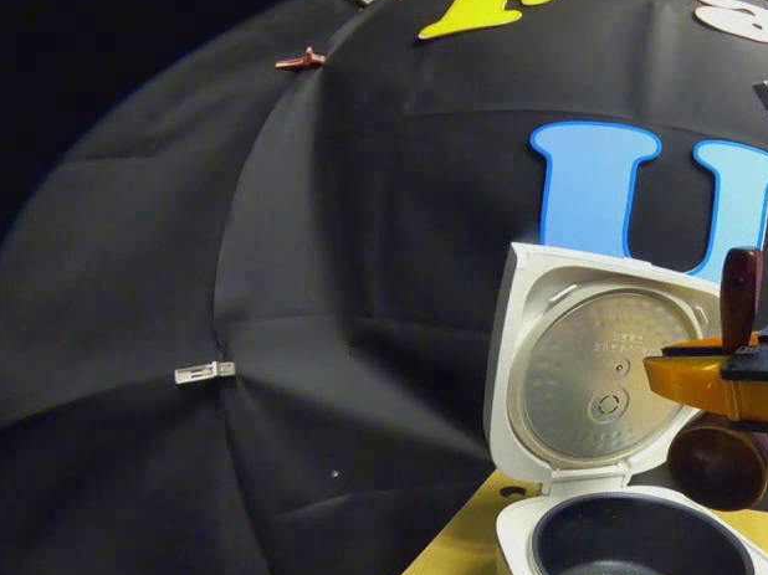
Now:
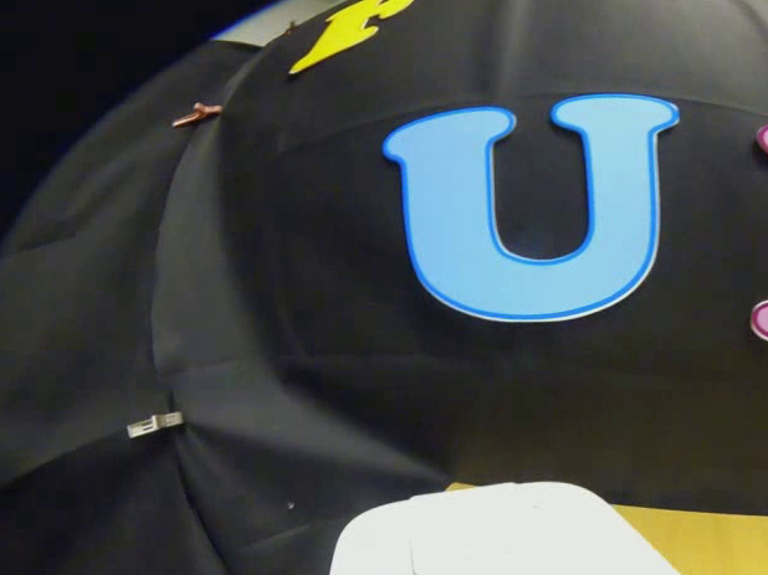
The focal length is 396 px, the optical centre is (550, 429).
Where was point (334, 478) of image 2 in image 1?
[385, 450]
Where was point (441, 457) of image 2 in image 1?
hidden
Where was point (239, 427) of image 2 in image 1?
[294, 387]
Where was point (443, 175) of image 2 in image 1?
[587, 181]
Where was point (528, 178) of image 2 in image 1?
[662, 201]
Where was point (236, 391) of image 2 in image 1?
[298, 349]
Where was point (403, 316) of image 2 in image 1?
hidden
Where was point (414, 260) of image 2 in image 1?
hidden
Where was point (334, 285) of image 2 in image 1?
[443, 257]
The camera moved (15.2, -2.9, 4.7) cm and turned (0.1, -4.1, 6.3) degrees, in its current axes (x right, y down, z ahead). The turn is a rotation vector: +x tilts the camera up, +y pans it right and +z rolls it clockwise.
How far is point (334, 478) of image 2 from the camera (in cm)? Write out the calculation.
Match in image 1: (385, 450)
Lens distortion: too large to triangulate
Estimated depth: about 63.6 cm
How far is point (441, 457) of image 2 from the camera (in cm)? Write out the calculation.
Match in image 1: hidden, so can't triangulate
Estimated depth: about 61.5 cm
